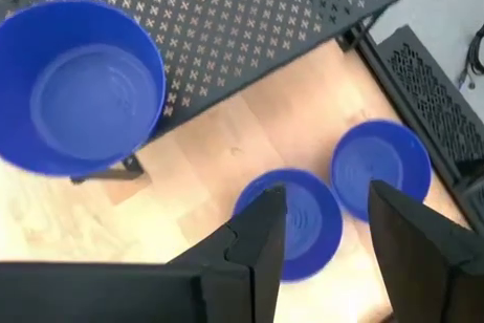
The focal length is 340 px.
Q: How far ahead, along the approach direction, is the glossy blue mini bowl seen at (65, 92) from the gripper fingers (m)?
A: About 0.161 m.
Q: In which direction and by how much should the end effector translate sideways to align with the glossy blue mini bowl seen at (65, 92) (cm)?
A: I'd say 18.9 cm left.
